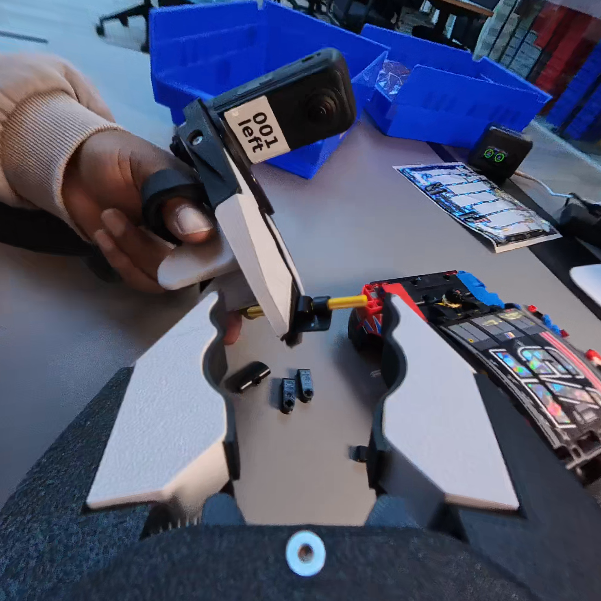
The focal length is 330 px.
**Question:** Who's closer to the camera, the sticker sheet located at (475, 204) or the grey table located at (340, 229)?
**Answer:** grey table

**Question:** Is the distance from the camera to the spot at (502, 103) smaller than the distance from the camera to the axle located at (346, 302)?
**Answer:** No

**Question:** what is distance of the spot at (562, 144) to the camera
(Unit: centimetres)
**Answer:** 363.5

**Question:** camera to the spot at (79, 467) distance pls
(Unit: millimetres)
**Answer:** 64

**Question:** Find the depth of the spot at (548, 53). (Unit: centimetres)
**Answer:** 406.1

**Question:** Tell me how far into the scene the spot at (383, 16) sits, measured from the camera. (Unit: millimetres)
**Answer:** 3285

